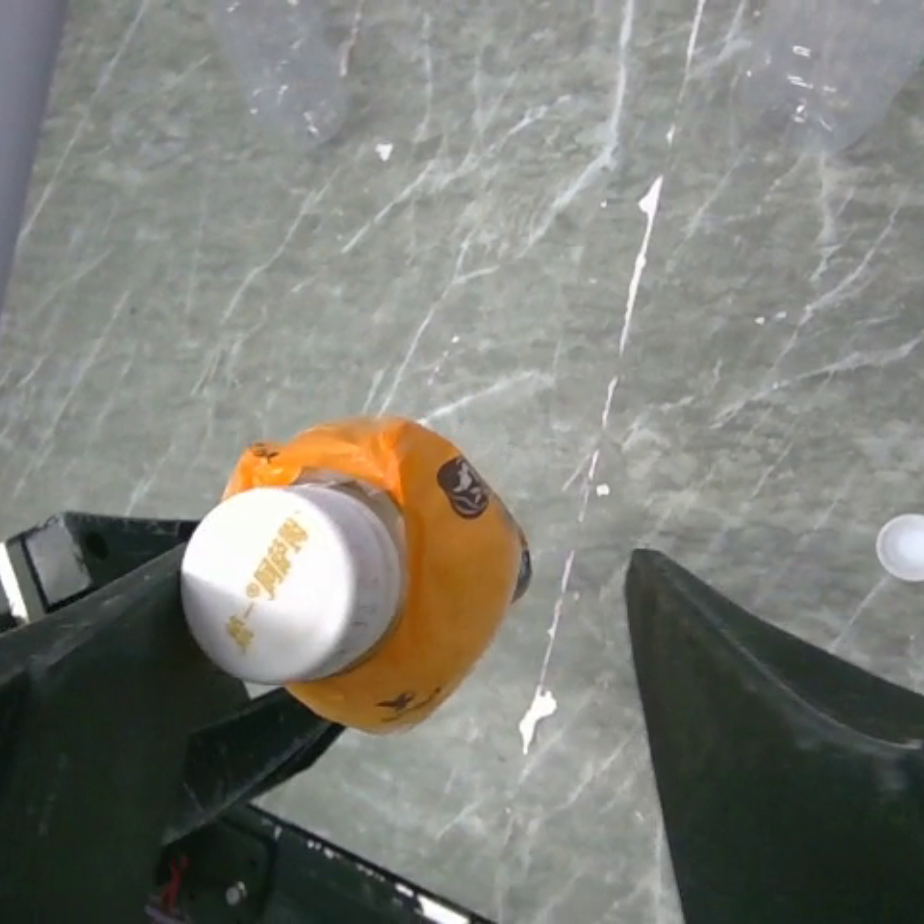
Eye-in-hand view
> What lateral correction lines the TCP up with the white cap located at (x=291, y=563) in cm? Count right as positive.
-1.9
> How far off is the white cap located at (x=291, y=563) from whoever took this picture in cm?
12.7
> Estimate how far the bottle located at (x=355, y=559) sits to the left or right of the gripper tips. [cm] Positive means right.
-0.9
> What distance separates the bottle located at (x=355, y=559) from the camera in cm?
12.8
